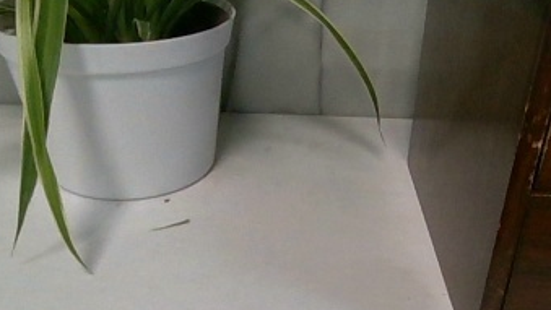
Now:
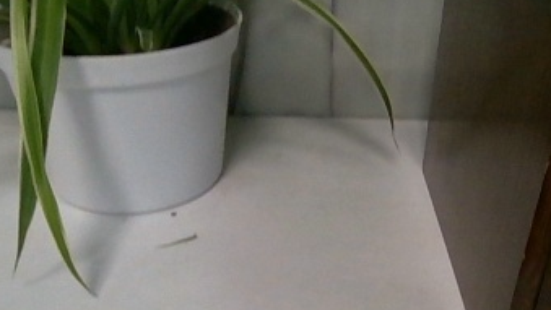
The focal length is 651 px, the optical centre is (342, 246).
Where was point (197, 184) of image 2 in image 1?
[190, 172]
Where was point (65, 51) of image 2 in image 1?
[66, 39]
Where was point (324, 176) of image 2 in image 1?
[312, 167]
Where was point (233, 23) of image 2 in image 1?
[226, 18]
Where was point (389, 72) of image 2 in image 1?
[376, 70]
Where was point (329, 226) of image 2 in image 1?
[317, 213]
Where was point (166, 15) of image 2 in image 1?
[163, 8]
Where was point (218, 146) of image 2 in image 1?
[211, 137]
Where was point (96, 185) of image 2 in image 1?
[93, 171]
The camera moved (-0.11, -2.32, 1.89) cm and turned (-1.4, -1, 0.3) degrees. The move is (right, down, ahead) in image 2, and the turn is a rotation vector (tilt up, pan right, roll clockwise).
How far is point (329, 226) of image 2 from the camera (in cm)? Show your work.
In image 1: (317, 213)
Lens distortion: small
Without the rotation = (317, 213) rotated by (1.4, 1, -0.3) degrees = (328, 197)
Parallax in y = 197 - 226 = -29 px
Pixels from centre = 197 - 246 = -49 px
Depth = (focal length * move down - pixels from centre * move ahead) / parallax = (651 * (-2.32) - (-49) * 1.89) / (-29) = (-1510.32 - (-92.61)) / (-29) = -1417.71 / (-29) = 48.9 cm
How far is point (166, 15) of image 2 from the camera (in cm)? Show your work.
In image 1: (163, 8)
Lens distortion: small
Without the rotation = (163, 8) rotated by (1.4, 1, -0.3) degrees = (172, -8)
Parallax in y = -8 - 15 = -23 px
Pixels from centre = -8 - 246 = -254 px
Depth = (focal length * move down - pixels from centre * move ahead) / parallax = (651 * (-2.32) - (-254) * 1.89) / (-23) = (-1510.32 - (-480.06)) / (-23) = -1030.26 / (-23) = 44.8 cm
